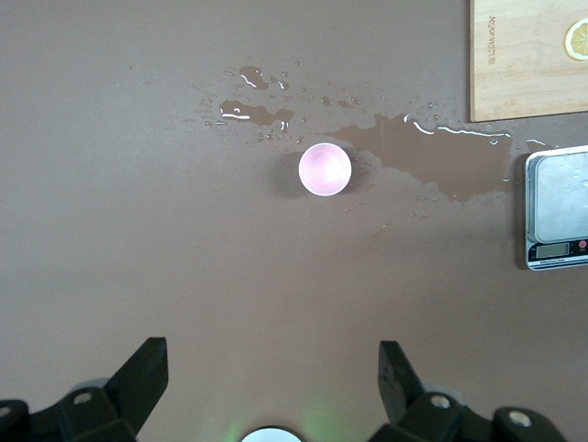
the surface at 451,362 depth from viewpoint: 67.7 centimeters
the surface at 431,421 depth from viewpoint: 9.5 centimeters
straight-line distance the surface at 552,252 to the surface at 451,362: 26.6 centimeters
the surface at 409,21 distance to camera: 56.2 centimeters
